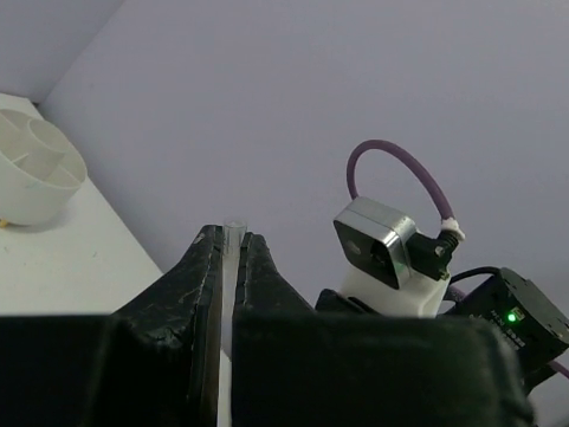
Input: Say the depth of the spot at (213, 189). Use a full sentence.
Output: In camera coordinates, the spot at (213, 189) has a depth of 81.7 centimeters.
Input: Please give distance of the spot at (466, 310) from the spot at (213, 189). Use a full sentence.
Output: The estimated distance from the spot at (213, 189) to the spot at (466, 310) is 58.0 centimeters.
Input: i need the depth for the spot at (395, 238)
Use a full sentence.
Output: Looking through the camera, the spot at (395, 238) is about 24.4 centimeters away.
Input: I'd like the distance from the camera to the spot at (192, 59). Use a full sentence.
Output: The spot at (192, 59) lies at roughly 80.6 centimeters from the camera.
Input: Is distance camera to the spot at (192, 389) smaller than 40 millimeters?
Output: no
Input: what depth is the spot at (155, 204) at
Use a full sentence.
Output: The camera is separated from the spot at (155, 204) by 84.7 centimeters.
